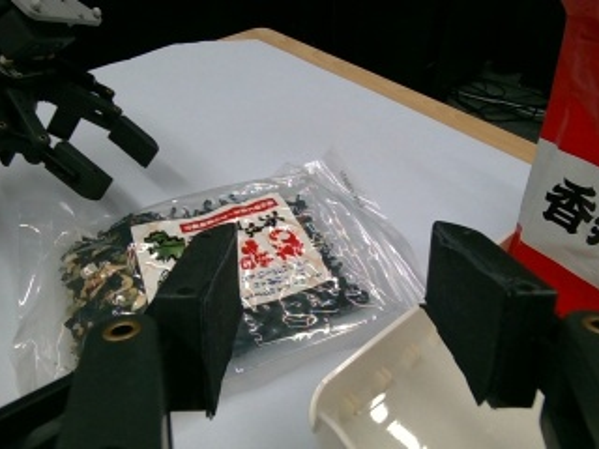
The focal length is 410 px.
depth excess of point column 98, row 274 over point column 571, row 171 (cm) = 6
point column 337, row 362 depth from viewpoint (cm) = 25
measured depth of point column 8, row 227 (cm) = 34
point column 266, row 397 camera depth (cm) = 24
